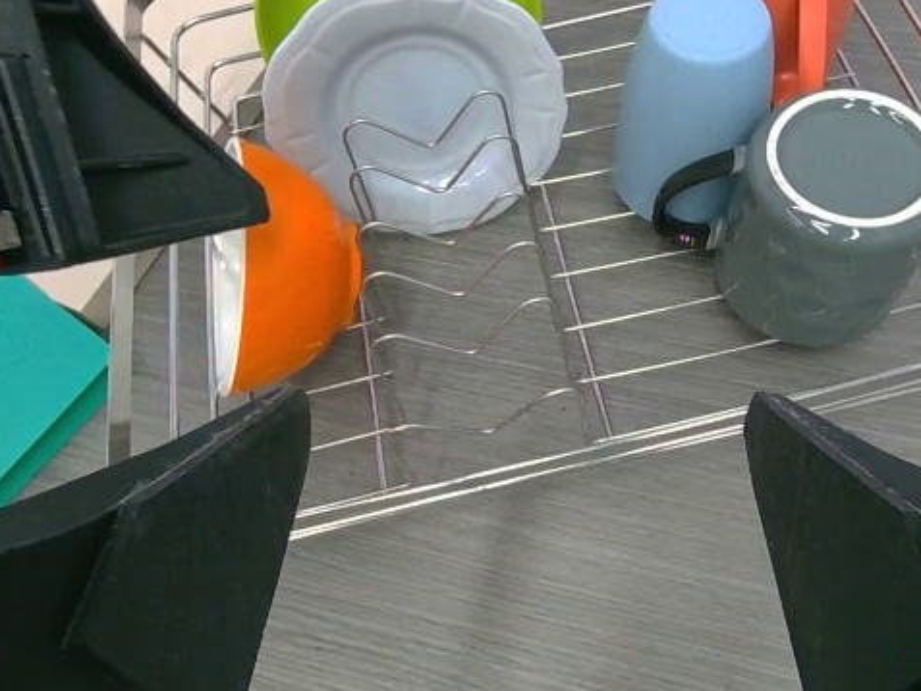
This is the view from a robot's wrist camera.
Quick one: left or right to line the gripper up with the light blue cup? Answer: right
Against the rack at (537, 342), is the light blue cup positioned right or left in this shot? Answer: right
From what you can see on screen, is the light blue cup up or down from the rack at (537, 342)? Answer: up
